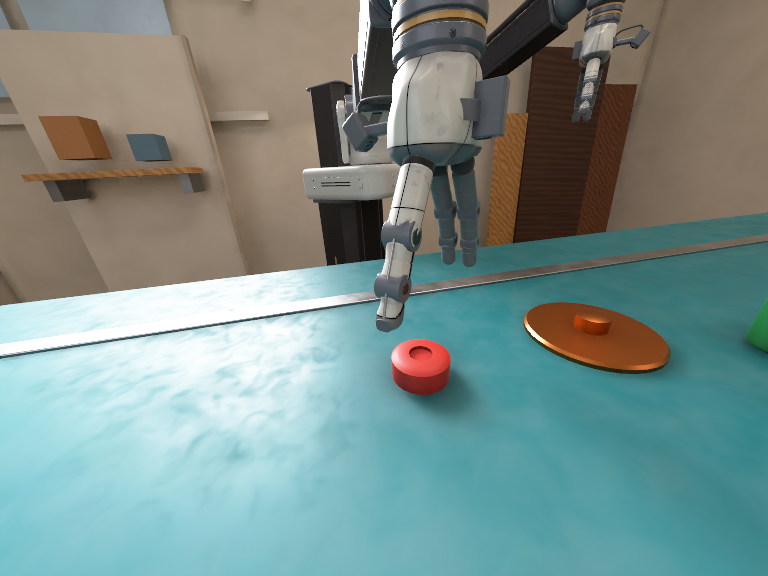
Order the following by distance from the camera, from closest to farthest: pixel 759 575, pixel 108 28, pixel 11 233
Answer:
pixel 759 575
pixel 108 28
pixel 11 233

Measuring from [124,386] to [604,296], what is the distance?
0.642 meters

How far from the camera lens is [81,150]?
1.314 metres

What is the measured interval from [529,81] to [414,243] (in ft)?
8.465

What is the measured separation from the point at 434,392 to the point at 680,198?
10.365 ft

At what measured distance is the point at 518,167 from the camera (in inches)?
85.62

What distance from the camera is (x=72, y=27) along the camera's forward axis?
1.427 meters

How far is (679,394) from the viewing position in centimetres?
24.3

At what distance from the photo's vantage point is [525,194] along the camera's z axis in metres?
2.250

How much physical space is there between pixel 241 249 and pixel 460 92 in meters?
1.975

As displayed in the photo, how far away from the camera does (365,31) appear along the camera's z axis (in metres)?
0.294

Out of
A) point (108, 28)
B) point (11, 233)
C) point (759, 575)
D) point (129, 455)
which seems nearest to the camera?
point (759, 575)

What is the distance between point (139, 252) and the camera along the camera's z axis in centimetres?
172.3

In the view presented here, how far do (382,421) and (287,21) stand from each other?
2344 mm

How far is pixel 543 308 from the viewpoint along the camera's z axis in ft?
1.245

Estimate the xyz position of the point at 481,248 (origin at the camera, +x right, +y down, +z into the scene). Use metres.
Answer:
(0.248, -0.101, 0.687)

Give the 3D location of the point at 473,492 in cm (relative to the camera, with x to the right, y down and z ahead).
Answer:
(6.0, 13.6, 17.9)

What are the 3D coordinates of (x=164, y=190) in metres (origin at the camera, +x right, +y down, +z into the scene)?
(-1.325, -0.589, 1.628)

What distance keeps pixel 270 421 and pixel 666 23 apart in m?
3.719

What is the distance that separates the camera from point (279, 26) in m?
1.664

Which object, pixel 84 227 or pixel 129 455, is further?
pixel 84 227

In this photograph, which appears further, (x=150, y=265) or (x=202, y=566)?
(x=150, y=265)

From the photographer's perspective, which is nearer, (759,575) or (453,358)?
(759,575)
